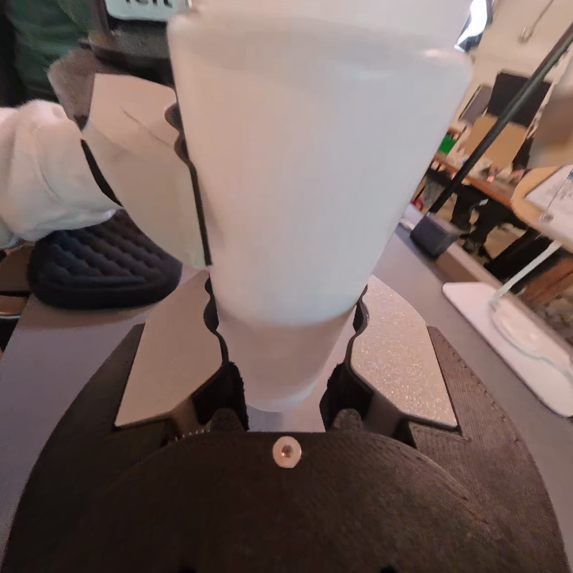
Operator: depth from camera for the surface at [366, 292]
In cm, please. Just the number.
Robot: 10.6
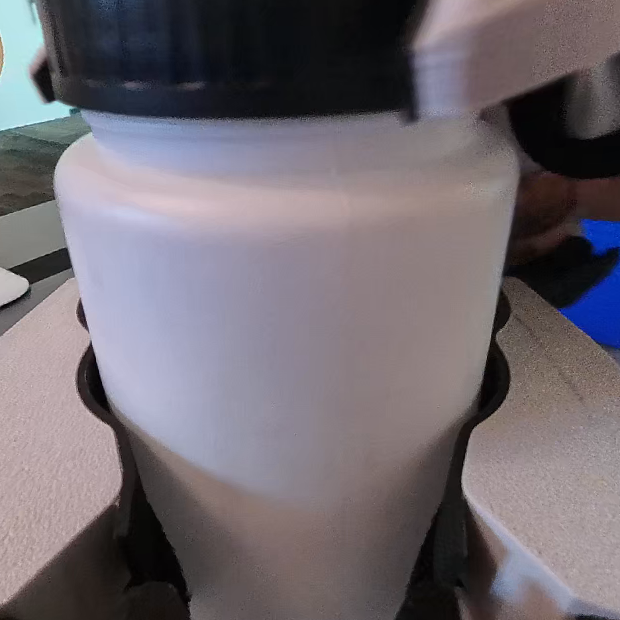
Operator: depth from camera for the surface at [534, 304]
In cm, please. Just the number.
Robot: 11.1
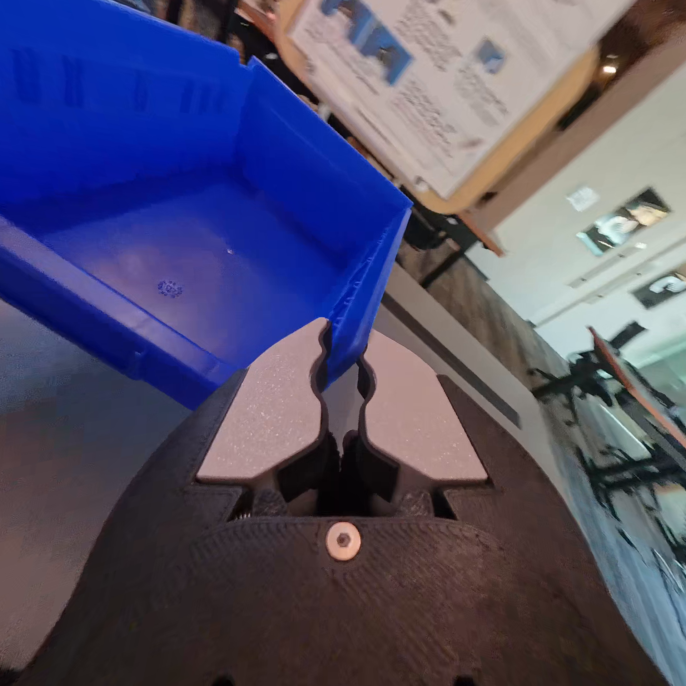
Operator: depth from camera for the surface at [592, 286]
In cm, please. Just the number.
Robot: 403.6
